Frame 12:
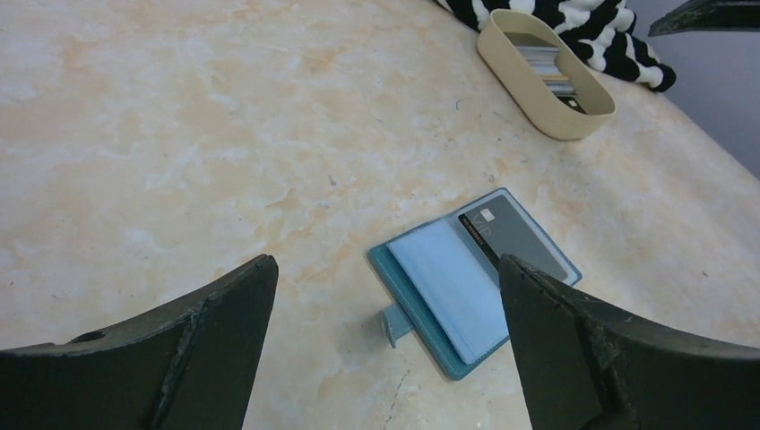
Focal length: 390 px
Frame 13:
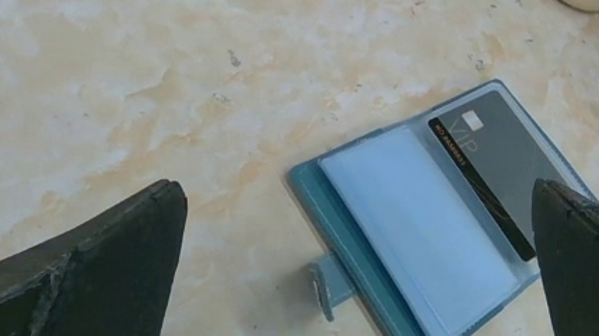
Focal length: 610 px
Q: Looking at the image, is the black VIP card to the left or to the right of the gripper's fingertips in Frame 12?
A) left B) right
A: B)
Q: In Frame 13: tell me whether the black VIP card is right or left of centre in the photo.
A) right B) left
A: A)
